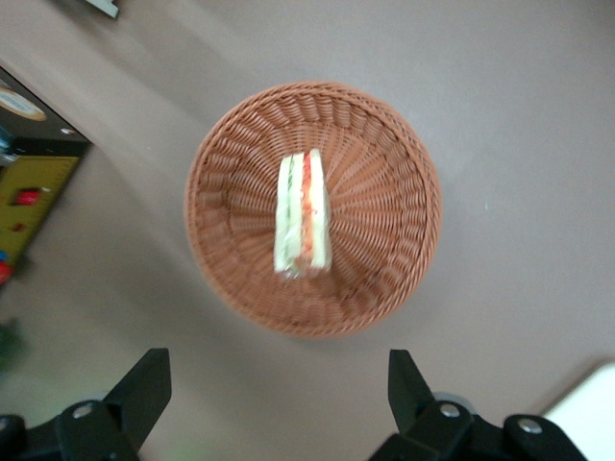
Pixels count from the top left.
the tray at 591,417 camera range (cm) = 48.0
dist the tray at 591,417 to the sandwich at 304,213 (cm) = 46.1
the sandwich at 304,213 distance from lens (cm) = 38.2
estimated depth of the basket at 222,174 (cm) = 45.6
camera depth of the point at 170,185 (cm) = 49.4
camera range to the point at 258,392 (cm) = 53.8
